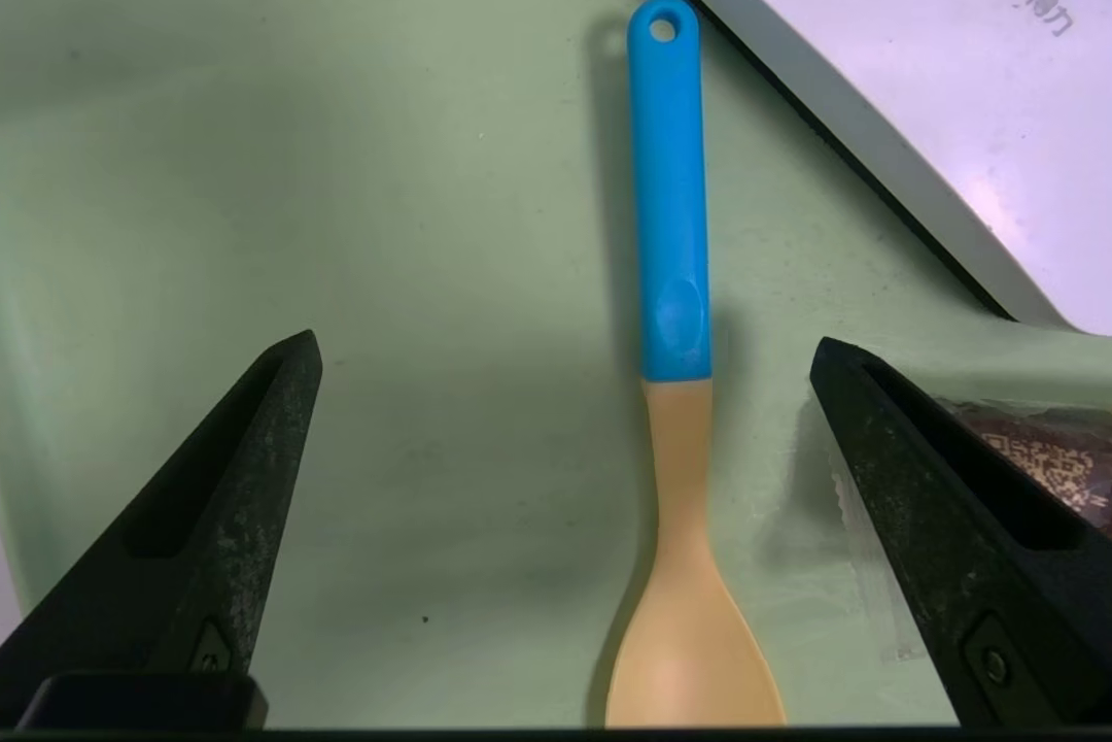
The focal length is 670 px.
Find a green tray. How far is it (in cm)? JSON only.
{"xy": [218, 173], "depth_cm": 15.6}
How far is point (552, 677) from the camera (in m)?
0.158
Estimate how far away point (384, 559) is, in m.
0.158
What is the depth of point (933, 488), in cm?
8.5
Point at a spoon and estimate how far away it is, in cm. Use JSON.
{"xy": [690, 681], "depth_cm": 15.3}
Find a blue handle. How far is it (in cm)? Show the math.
Position in the image: (666, 156)
Endpoints: (636, 191), (704, 189)
Apparent size = √((704 − 636)² + (191 − 189)²) = 68 px
Actual size ≈ 1.4 cm
Distance = focal length × actual size / apparent size = 670 × 1.4 / 68 = 13.8 cm
